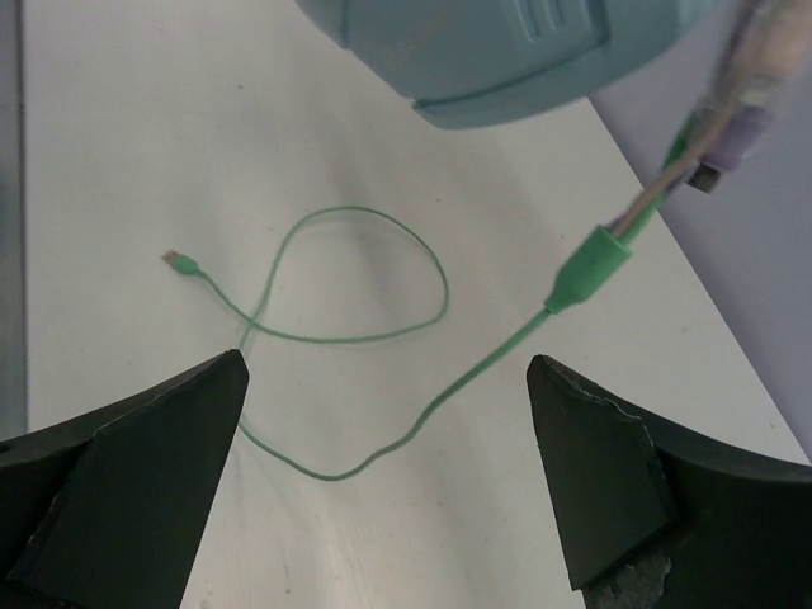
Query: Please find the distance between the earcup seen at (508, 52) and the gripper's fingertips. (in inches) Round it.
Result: 4 inches
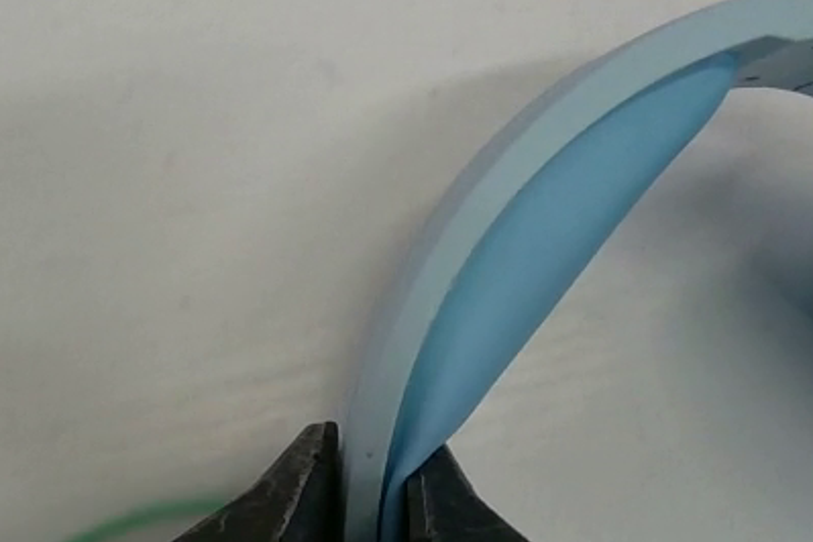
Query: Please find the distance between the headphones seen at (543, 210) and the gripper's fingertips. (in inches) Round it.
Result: 2 inches
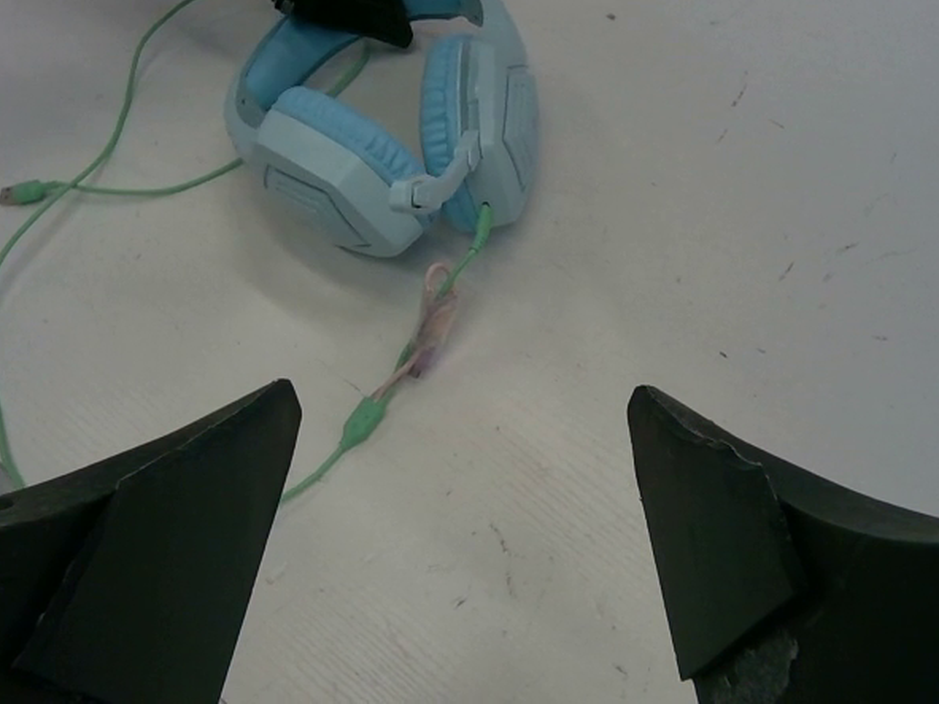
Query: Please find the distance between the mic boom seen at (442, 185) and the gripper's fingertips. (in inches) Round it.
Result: 7 inches
